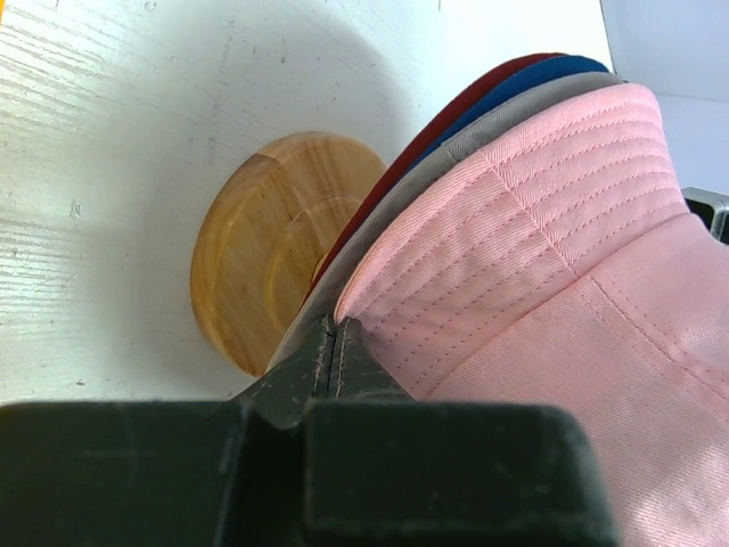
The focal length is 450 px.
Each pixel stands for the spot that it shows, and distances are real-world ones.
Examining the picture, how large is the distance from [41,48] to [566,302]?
0.20 meters

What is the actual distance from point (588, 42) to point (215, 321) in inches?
22.14

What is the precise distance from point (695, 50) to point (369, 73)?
0.62 m

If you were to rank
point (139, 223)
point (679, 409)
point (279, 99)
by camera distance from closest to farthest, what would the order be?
point (679, 409) → point (139, 223) → point (279, 99)

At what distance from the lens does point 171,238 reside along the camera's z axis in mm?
211

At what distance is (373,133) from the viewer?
29.5 cm

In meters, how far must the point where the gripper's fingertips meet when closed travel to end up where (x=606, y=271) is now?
0.10

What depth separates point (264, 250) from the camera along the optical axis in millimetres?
234

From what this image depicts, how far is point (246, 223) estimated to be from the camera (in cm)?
22.3

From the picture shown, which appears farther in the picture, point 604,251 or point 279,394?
point 604,251

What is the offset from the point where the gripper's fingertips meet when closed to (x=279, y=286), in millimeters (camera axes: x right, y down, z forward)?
(-37, -12, 97)

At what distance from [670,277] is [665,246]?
1.3 centimetres

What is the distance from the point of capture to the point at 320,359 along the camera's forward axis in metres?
0.10

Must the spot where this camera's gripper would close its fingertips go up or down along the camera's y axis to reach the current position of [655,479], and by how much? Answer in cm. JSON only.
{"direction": "down", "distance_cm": 4.3}

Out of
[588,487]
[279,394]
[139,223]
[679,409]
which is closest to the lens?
[588,487]

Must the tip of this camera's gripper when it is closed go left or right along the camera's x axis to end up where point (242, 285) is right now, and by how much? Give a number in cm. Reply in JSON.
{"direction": "left", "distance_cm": 5.4}

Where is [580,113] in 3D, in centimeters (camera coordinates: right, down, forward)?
(7.6, -5.6, 15.0)

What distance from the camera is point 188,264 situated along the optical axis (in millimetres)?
224

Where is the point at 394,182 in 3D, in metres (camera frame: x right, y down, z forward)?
(0.013, -0.031, 0.147)

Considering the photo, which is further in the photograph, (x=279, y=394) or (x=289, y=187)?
(x=289, y=187)

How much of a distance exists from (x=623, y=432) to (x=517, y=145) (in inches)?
3.77

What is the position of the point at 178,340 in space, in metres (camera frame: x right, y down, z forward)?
(-0.094, 0.033, 0.235)

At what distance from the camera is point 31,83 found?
0.496 feet

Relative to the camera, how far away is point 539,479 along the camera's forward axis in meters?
0.03

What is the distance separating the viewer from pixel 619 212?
6.43 inches

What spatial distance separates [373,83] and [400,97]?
3.2 cm

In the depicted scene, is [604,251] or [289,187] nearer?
[604,251]
